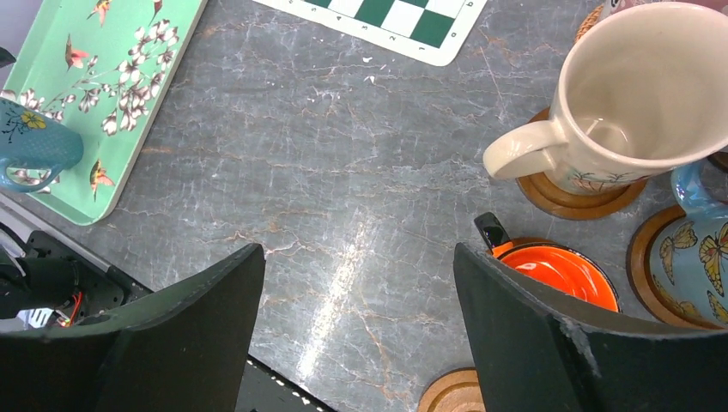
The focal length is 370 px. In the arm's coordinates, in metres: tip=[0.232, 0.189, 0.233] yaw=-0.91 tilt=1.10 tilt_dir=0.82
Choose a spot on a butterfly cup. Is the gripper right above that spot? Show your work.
Butterfly cup: pixel (688, 251)
Where the gripper would land: (429, 266)
Gap right in the image ≈ 0.178 m
Gap up in the image ≈ 0.006 m
Image right, in the arm's axes = (cos(yaw), sin(yaw)) = (cos(-0.91), sin(-0.91)) = (0.614, -0.790)
Image up, in the arm's axes = (-sin(yaw), cos(yaw)) = (0.790, 0.614)
Move = gap right · image right + gap up · image up = 0.178 · (0.614, -0.790) + 0.006 · (0.790, 0.614) = (0.114, -0.137) m
New position = tip + move = (0.232, 0.189) + (0.114, -0.137) = (0.346, 0.052) m
Distance to move = √(0.114² + (-0.137)²) = 0.178 m
Lined up (within 0.02 m)? 0.178 ≥ 0.02, so no
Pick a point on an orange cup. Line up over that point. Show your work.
Orange cup: pixel (552, 263)
Where the gripper would land: (429, 266)
Gap right in the image ≈ 0.094 m
Gap up in the image ≈ -0.002 m
Image right, in the arm's axes = (cos(yaw), sin(yaw)) = (cos(-0.91), sin(-0.91)) = (0.614, -0.790)
Image up, in the arm's axes = (-sin(yaw), cos(yaw)) = (0.790, 0.614)
Move = gap right · image right + gap up · image up = 0.094 · (0.614, -0.790) + (-0.002) · (0.790, 0.614) = (0.056, -0.075) m
New position = tip + move = (0.232, 0.189) + (0.056, -0.075) = (0.288, 0.114) m
Distance to move = √(0.056² + (-0.075)²) = 0.094 m
Lined up to begin with (within 0.02 m)? 0.094 ≥ 0.02, so no
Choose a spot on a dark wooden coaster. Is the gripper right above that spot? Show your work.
Dark wooden coaster: pixel (565, 205)
Where the gripper would land: (429, 266)
Gap right in the image ≈ 0.122 m
Gap up in the image ≈ 0.051 m
Image right, in the arm's axes = (cos(yaw), sin(yaw)) = (cos(-0.91), sin(-0.91)) = (0.614, -0.790)
Image up, in the arm's axes = (-sin(yaw), cos(yaw)) = (0.790, 0.614)
Move = gap right · image right + gap up · image up = 0.122 · (0.614, -0.790) + 0.051 · (0.790, 0.614) = (0.115, -0.065) m
New position = tip + move = (0.232, 0.189) + (0.115, -0.065) = (0.347, 0.124) m
Distance to move = √(0.115² + (-0.065)²) = 0.132 m
Lined up (within 0.02 m)? 0.132 ≥ 0.02, so no
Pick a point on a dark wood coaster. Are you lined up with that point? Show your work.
Dark wood coaster: pixel (663, 218)
Where the gripper would land: (429, 266)
Gap right in the image ≈ 0.193 m
Gap up in the image ≈ 0.036 m
Image right, in the arm's axes = (cos(yaw), sin(yaw)) = (cos(-0.91), sin(-0.91)) = (0.614, -0.790)
Image up, in the arm's axes = (-sin(yaw), cos(yaw)) = (0.790, 0.614)
Move = gap right · image right + gap up · image up = 0.193 · (0.614, -0.790) + 0.036 · (0.790, 0.614) = (0.147, -0.130) m
New position = tip + move = (0.232, 0.189) + (0.147, -0.130) = (0.379, 0.059) m
Distance to move = √(0.147² + (-0.130)²) = 0.196 m
Lined up (within 0.02 m)? 0.196 ≥ 0.02, so no
